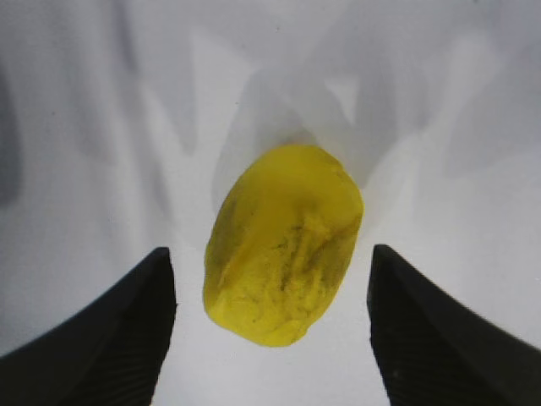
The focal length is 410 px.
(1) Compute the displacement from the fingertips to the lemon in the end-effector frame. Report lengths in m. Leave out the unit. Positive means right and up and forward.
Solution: 0.005, 0.006, 0.007
